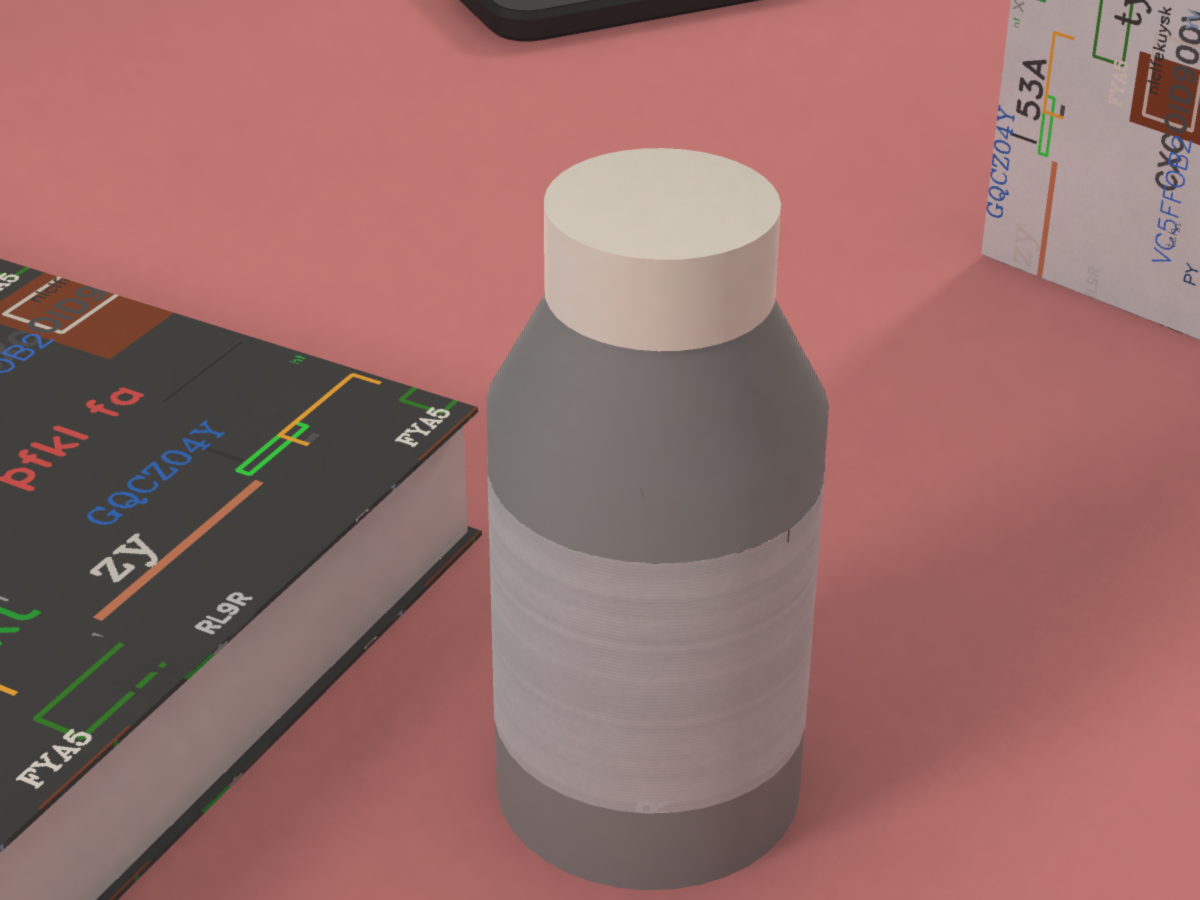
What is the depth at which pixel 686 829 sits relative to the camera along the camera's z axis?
1.027 ft

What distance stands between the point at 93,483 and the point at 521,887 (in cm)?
9.7

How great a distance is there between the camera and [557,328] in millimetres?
285

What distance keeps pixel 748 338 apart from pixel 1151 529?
0.451 feet

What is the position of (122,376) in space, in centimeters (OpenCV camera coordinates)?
(-8.2, -1.3, 38.1)

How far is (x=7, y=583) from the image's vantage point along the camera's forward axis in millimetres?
333

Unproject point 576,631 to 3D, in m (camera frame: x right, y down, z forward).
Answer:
(-0.003, 0.024, 0.296)

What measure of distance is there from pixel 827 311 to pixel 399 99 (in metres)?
0.136

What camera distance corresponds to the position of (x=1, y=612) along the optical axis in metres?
0.328

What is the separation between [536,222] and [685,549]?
0.210 m

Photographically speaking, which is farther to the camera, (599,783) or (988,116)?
(988,116)

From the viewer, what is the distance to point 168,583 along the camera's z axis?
334 millimetres

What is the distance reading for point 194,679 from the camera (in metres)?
0.322

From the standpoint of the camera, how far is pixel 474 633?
0.367 meters

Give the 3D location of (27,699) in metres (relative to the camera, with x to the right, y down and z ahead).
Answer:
(-0.080, 0.035, 0.312)

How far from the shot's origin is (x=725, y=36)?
56.6 centimetres

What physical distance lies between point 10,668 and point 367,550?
0.208ft

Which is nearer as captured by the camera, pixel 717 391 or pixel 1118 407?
pixel 717 391

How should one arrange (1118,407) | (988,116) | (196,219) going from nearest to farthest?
(1118,407), (196,219), (988,116)

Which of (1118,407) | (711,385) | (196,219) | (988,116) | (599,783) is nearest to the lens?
(711,385)

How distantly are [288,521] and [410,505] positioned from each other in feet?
0.086

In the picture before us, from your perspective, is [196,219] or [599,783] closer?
[599,783]

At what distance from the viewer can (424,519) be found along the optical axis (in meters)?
0.373
